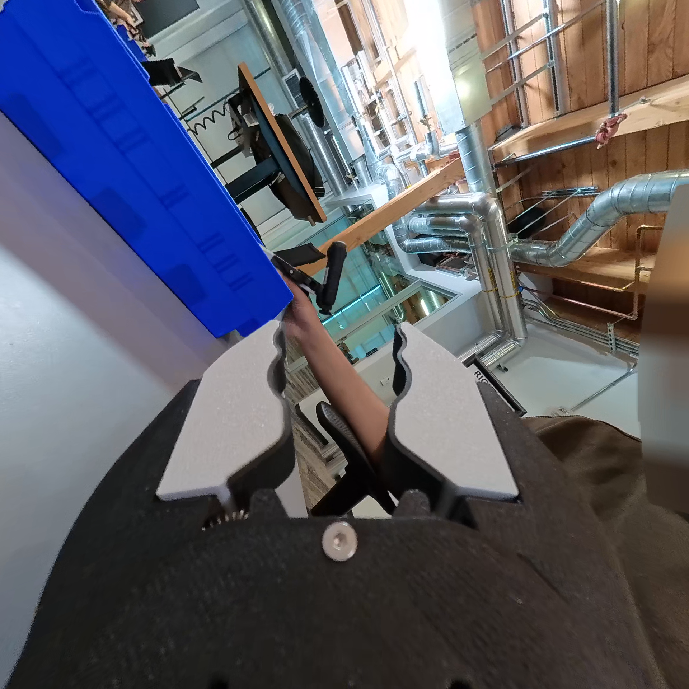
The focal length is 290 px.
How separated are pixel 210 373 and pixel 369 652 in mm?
79

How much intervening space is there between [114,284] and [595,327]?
371.1 cm

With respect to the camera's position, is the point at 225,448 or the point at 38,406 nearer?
the point at 225,448

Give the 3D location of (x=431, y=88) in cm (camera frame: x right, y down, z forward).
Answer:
(70.4, -207.2, 233.9)

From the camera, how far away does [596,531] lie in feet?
0.181

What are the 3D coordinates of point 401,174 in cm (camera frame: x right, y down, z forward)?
(77.5, -231.0, 393.7)

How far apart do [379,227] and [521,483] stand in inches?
123.81

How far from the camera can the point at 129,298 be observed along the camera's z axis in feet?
0.716

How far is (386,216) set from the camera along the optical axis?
114.91 inches

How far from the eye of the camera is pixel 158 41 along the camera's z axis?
4.574m

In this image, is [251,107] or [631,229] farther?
[631,229]

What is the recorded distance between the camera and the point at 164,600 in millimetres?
43

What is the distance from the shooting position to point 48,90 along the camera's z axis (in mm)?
212

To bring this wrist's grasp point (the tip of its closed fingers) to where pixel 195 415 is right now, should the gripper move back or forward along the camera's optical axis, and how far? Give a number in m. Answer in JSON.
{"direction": "back", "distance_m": 0.066}

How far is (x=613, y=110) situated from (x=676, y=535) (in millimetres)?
2411

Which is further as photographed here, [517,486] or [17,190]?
[17,190]

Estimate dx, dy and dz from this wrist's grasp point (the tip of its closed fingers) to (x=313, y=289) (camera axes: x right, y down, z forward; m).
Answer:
(-0.053, -0.086, 0.356)

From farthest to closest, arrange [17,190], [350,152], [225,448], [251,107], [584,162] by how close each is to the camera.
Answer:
1. [350,152]
2. [584,162]
3. [251,107]
4. [17,190]
5. [225,448]

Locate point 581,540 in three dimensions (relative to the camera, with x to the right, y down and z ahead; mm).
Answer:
(44, 36, 54)

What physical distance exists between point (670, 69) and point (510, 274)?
4.784ft

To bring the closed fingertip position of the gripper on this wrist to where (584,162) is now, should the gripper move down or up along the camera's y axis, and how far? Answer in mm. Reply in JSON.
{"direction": "up", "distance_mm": 1563}

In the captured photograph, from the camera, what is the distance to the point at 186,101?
463.5 centimetres

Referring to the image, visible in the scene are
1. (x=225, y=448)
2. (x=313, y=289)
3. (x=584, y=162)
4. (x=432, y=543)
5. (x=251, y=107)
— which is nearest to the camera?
(x=432, y=543)

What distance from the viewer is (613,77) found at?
156.9cm

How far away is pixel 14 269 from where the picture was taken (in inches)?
5.61

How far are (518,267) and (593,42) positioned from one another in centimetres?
175.4

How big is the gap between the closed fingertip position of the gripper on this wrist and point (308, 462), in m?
2.826
